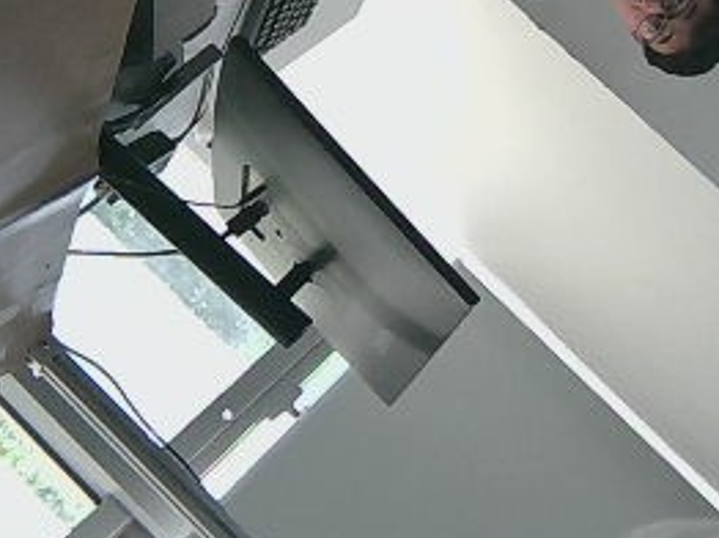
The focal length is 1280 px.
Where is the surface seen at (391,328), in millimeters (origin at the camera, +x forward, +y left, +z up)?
(1269, -32, -57)

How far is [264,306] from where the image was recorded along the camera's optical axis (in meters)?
1.304

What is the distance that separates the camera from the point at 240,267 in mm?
1311

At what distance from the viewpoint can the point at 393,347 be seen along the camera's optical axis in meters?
1.332

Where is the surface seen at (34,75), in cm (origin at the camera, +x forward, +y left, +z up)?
(93.9, 23.7, 14.2)

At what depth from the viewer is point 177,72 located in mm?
1331

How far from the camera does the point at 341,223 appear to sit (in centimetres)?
116.7

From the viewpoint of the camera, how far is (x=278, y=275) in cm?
145.9

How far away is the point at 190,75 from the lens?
133.5cm

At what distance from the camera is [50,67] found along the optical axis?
37.61 inches

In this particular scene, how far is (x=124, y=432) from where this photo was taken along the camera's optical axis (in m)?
1.449
